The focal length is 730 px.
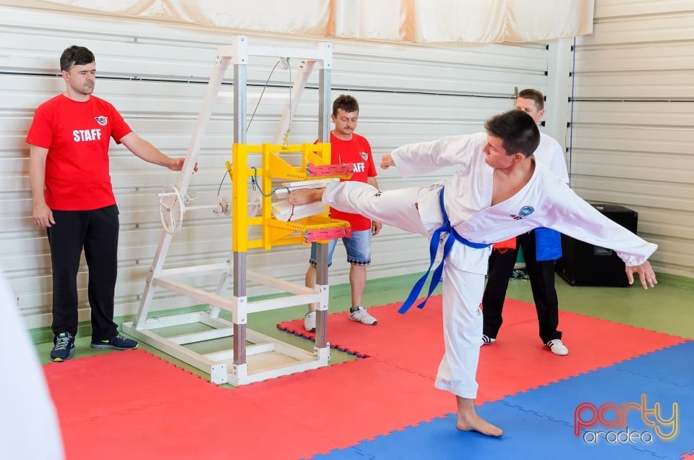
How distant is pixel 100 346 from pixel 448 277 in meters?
2.52

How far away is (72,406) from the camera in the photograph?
151 inches

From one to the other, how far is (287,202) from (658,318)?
136 inches

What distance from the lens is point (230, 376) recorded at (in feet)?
14.0

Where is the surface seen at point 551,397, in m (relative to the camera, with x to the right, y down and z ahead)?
(1.15, 0.94, 4.10)

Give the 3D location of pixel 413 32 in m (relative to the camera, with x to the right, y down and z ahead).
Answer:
(0.60, -1.76, 6.54)

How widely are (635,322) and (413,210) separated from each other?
302 centimetres

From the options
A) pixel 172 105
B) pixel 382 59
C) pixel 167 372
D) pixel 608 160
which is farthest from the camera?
pixel 608 160

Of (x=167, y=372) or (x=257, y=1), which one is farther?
(x=257, y=1)

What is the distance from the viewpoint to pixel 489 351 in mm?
4914

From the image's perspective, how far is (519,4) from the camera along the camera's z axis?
723 cm

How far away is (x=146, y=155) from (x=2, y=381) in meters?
4.31

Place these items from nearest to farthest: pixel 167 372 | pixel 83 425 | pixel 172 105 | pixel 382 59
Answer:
pixel 83 425 < pixel 167 372 < pixel 172 105 < pixel 382 59

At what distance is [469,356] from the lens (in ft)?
11.4

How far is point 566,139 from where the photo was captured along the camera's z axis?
26.8 feet

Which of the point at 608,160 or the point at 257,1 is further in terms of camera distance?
the point at 608,160

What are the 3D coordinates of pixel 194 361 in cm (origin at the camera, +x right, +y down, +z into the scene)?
(-94, 80, 449)

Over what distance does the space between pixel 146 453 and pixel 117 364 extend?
1291 mm

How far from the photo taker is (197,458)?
329 cm

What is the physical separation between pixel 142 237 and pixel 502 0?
13.6 feet

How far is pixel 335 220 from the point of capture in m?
4.43

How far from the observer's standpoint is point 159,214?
5.32 meters

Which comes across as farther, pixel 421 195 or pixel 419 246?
pixel 419 246
